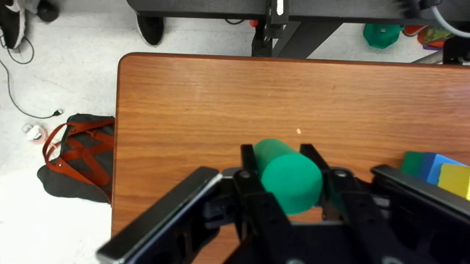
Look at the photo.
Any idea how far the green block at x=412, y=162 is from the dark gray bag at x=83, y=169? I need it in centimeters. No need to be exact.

81

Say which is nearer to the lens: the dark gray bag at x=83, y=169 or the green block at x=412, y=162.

green block

